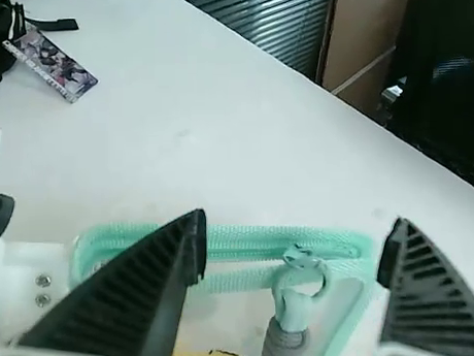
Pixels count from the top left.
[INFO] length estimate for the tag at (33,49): 9 cm.
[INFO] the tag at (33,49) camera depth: 54 cm.
